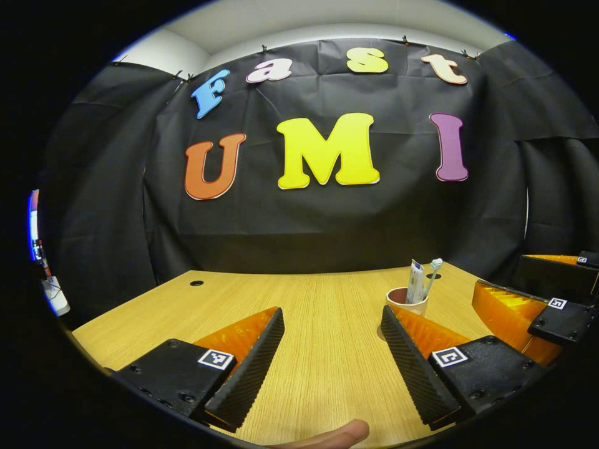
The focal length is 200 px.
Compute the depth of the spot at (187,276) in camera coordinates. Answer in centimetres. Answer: 75.5 centimetres
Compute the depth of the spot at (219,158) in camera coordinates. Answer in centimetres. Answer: 70.5 centimetres
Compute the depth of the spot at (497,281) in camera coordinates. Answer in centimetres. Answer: 50.5 centimetres
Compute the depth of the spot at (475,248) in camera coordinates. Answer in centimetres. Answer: 56.5 centimetres
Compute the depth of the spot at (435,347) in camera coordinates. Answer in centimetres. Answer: 6.5 centimetres
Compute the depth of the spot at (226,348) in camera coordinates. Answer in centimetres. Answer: 8.1 centimetres
